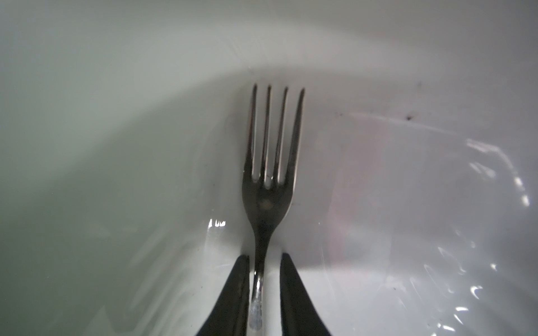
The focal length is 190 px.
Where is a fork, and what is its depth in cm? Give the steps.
Position in the image: (268, 193)
Edge pixels: (244, 206), (288, 210)
Size in pixels = sqrt((288 - 244)^2 + (210 - 206)^2) = 44 px
True size ≈ 2.0 cm
Depth = focal length * true size / size in pixels = 190 * 2.0 / 44 = 8.6 cm
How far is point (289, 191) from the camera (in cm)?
8.2
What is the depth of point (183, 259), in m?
0.101
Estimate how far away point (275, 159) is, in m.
0.078
